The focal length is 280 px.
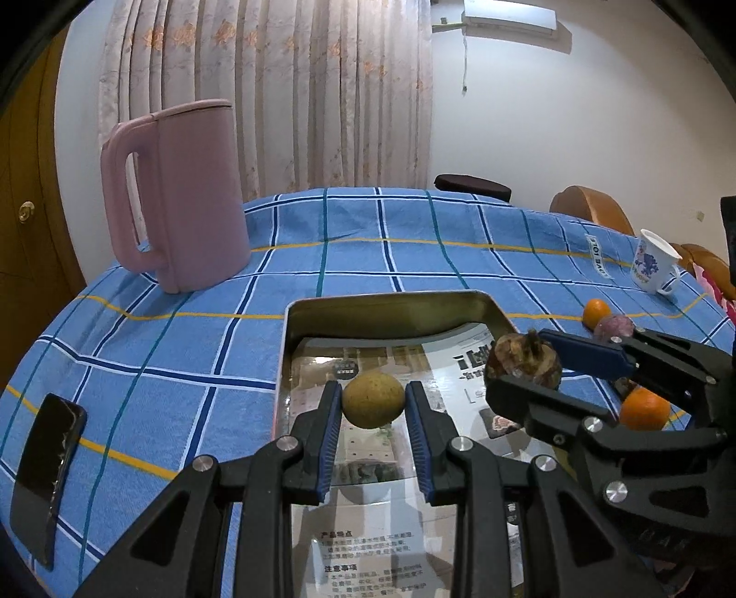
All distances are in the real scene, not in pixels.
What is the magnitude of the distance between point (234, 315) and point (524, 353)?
238 millimetres

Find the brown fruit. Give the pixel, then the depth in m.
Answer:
(525, 361), 0.107 m

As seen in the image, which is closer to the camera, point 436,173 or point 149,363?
point 149,363

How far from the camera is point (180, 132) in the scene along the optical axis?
0.614ft

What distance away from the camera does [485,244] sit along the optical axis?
378 mm

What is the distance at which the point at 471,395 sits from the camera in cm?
18.0

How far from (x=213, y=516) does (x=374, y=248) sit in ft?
1.118

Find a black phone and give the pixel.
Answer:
(46, 474)

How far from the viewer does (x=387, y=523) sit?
114mm

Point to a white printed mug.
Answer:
(653, 267)

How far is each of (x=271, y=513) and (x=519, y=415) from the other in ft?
0.312

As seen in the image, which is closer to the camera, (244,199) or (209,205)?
(209,205)

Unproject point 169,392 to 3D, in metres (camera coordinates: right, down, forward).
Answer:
(-0.150, 0.056, 0.167)

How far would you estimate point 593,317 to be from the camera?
23.4 centimetres

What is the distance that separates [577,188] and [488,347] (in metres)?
1.668

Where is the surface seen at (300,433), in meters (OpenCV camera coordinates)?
(-0.023, 0.037, 0.084)

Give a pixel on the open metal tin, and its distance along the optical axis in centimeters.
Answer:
(382, 306), 20.1 centimeters

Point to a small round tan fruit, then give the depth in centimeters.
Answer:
(374, 400), 10.7 centimeters

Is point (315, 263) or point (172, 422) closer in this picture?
point (172, 422)

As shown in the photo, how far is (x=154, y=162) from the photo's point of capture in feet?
0.625

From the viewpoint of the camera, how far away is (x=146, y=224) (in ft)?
0.761

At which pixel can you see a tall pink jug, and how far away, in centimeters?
[184, 198], 23.0 centimeters

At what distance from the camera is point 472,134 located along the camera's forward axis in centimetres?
204.1
